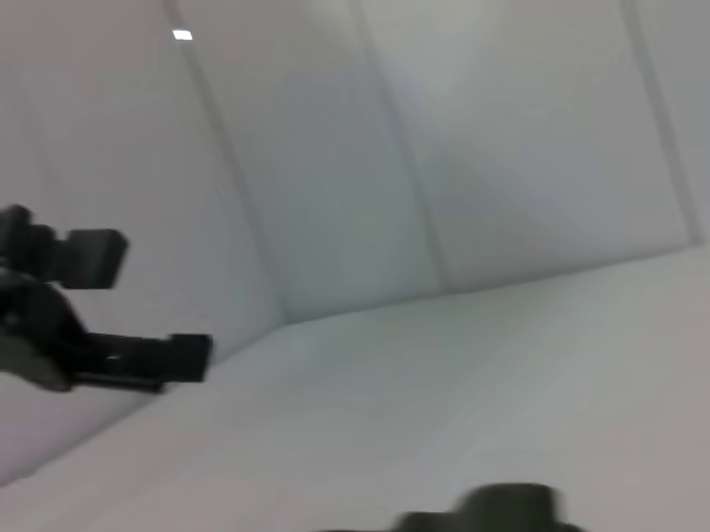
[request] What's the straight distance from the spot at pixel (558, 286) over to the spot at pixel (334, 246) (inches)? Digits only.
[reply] 18.0
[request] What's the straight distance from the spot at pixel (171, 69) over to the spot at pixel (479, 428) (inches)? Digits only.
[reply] 39.1
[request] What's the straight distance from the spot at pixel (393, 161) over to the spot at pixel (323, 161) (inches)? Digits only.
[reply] 5.8
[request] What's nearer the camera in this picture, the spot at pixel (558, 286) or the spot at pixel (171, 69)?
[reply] spot at pixel (558, 286)
